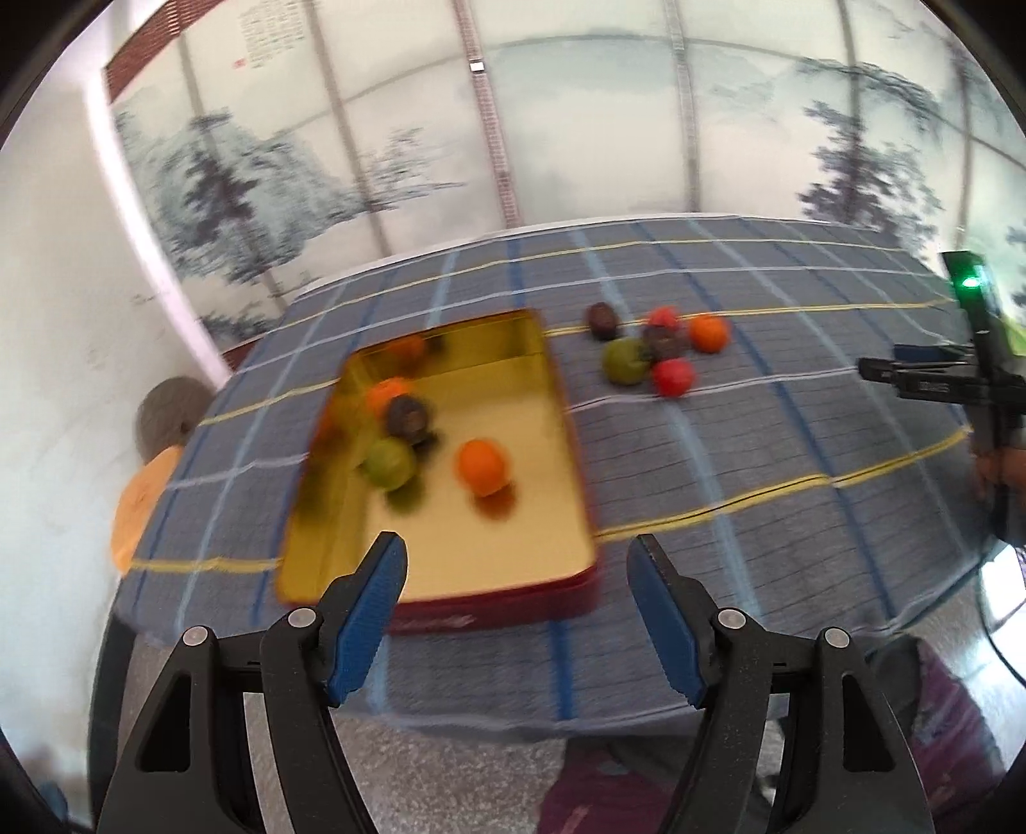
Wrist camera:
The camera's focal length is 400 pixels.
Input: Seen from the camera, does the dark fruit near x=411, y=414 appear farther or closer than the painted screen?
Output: closer
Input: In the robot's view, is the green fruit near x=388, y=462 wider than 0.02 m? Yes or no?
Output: yes
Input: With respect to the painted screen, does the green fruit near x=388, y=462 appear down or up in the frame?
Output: down
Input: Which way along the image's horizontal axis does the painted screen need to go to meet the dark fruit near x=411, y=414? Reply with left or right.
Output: left
